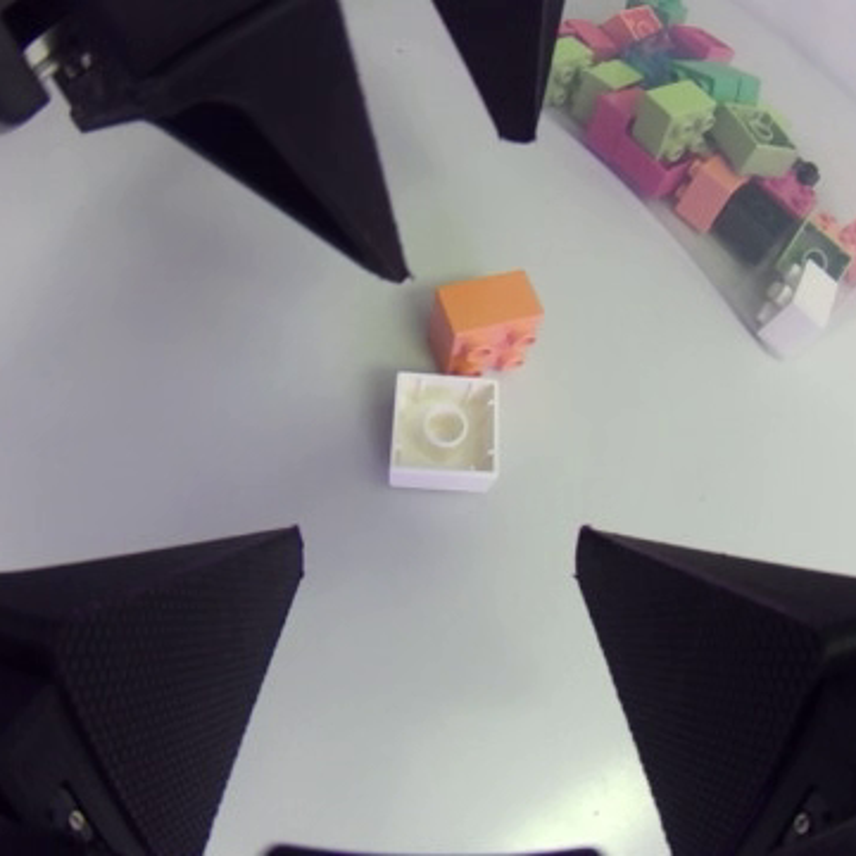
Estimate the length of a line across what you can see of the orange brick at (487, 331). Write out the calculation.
Real size ≈ 3.1 cm
Endpoints: (477, 278), (495, 367)
Size in pixels = √((495 − 477)² + (367 − 278)²) = 91 px
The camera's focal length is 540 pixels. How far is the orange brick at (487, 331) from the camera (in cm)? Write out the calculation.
Depth = focal length × real size ÷ size in pixels = 540 × 3.1 ÷ 91 = 18.4 cm
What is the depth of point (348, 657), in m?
0.152
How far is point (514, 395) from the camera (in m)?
0.193
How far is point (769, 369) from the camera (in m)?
0.213
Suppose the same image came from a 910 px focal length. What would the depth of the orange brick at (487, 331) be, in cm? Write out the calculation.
Depth = focal length × real size ÷ size in pixels = 910 × 3.1 ÷ 91 = 31.0 cm
